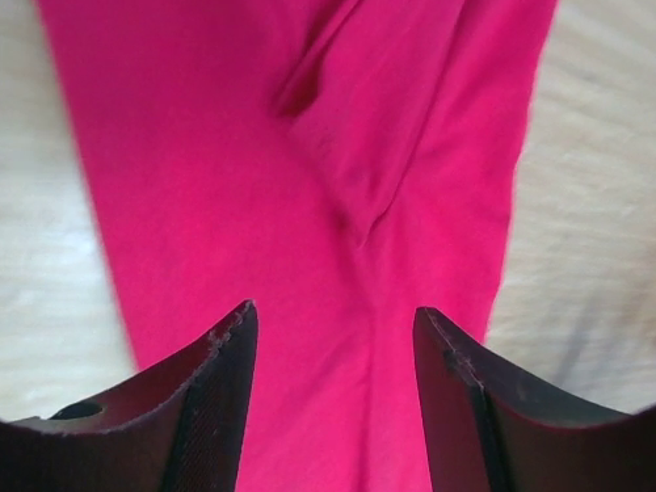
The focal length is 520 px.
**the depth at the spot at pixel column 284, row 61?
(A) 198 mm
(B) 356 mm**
A

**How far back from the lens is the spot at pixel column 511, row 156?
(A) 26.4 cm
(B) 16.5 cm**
A

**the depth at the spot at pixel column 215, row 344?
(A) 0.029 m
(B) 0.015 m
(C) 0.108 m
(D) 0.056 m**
C

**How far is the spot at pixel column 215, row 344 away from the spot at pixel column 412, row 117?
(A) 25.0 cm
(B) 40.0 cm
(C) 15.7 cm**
C

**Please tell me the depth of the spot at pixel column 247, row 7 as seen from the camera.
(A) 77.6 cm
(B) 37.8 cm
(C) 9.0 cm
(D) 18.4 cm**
D

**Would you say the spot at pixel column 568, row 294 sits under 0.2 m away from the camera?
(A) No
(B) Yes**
A

